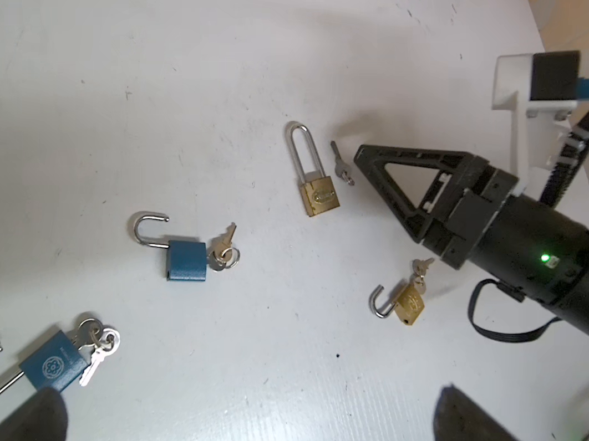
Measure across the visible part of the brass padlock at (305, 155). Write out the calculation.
Actual size ~ 7.7 cm
Edge pixels: (294, 121), (324, 211)
Size in the image = sqrt((324 - 294)**2 + (211 - 121)**2) = 95 px
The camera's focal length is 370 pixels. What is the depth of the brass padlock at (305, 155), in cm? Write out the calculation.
Depth = focal length * actual size / size in the image = 370 * 7.7 / 95 = 30.0 cm
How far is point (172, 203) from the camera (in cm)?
25.5
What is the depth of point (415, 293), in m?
0.33
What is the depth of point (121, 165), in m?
0.24
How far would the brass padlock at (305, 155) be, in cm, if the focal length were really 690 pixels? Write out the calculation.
Depth = focal length * actual size / size in the image = 690 * 7.7 / 95 = 55.9 cm
